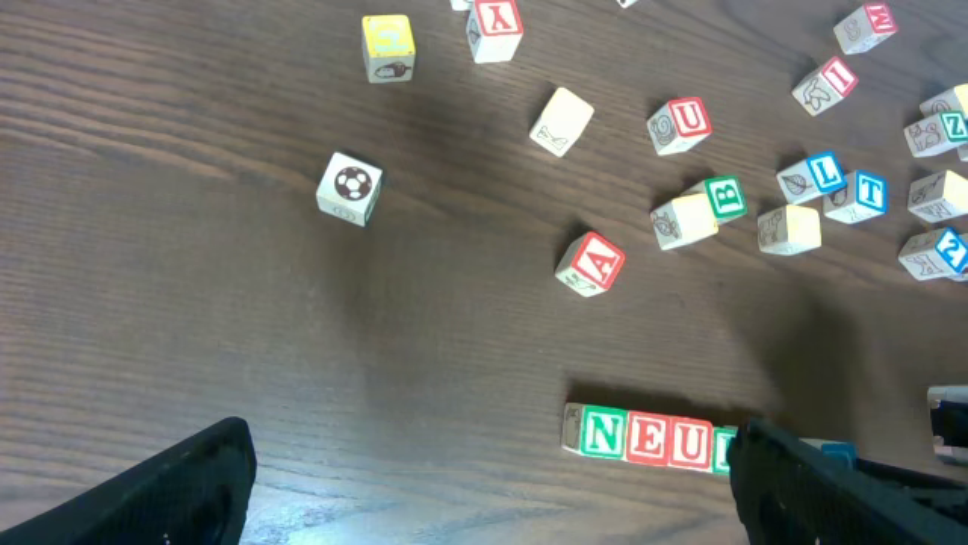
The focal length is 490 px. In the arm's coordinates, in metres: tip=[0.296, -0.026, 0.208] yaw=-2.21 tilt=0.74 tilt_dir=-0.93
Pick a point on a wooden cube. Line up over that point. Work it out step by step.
Wooden cube: at (348, 191)
Where the gripper would land: (394, 410)
Offset right in the image ≈ -0.036 m
Offset up in the image ≈ 0.124 m
Image right, in the arm's axes = (cos(yaw), sin(yaw)) = (cos(-2.21), sin(-2.21)) = (-0.597, -0.803)
Image up, in the arm's axes = (-sin(yaw), cos(yaw)) = (0.803, -0.597)
Move = offset right × image right + offset up × image up = -0.036 × (-0.597, -0.803) + 0.124 × (0.803, -0.597) = (0.121, -0.045) m
New position = tip + move = (0.296, -0.026) + (0.121, -0.045) = (0.417, -0.071) m
Distance to move = √(0.121² + (-0.045)²) = 0.129 m
Lined up to begin with (within 0.02 m)? 0.129 ≥ 0.02, so no
